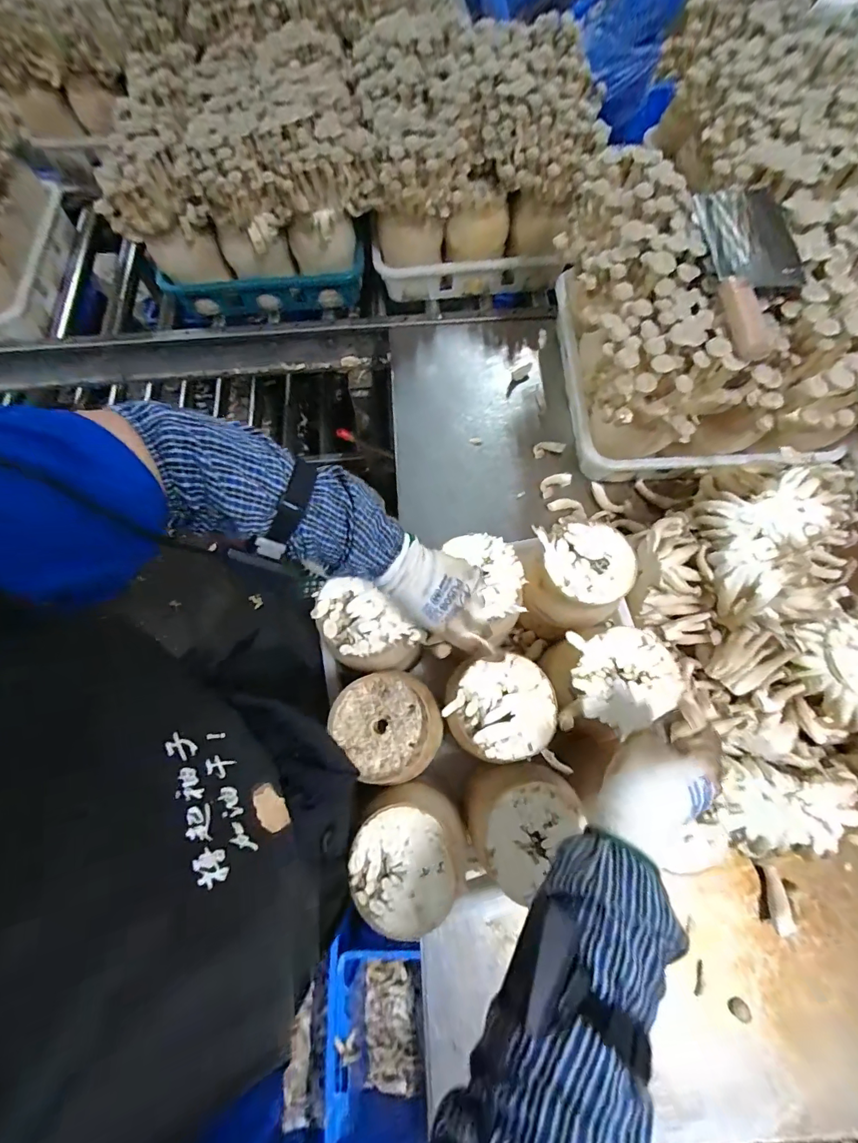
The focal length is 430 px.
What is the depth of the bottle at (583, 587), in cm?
60.4
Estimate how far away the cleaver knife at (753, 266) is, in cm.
55.7
